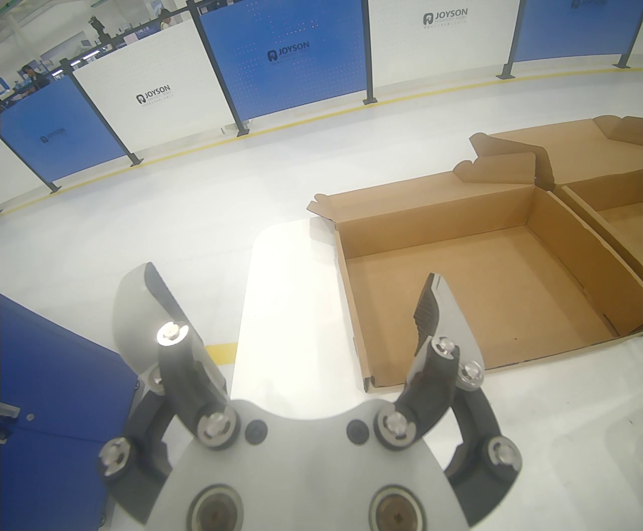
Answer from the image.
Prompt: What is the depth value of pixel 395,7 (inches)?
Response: 75.7

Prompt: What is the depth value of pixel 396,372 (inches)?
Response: 11.0

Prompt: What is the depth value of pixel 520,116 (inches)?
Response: 73.9

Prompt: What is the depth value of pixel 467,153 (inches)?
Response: 66.6

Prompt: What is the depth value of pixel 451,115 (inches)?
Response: 82.4

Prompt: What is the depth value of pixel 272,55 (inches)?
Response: 86.6

